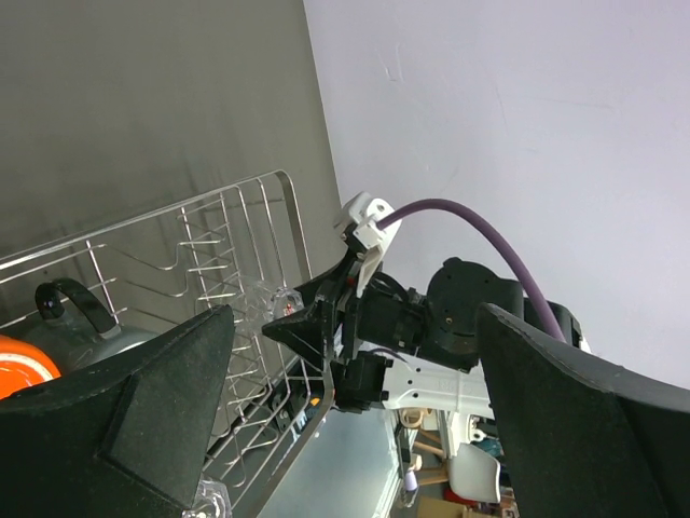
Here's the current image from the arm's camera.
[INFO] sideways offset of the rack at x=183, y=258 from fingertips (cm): left 18.8
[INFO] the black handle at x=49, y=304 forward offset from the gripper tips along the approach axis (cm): 8.3
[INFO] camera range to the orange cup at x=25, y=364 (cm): 22.2
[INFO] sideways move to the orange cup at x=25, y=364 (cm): left 17.4
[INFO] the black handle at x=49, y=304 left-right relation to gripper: left
